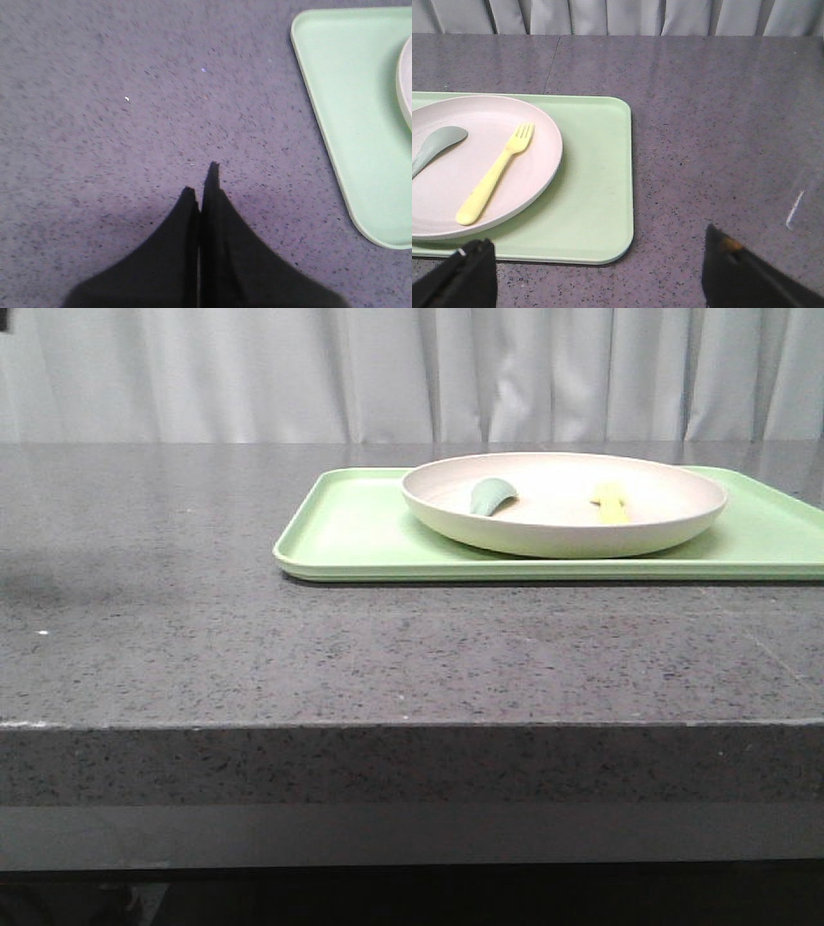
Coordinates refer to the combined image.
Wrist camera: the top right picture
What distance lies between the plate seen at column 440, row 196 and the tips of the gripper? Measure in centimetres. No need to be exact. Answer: approx. 31 cm
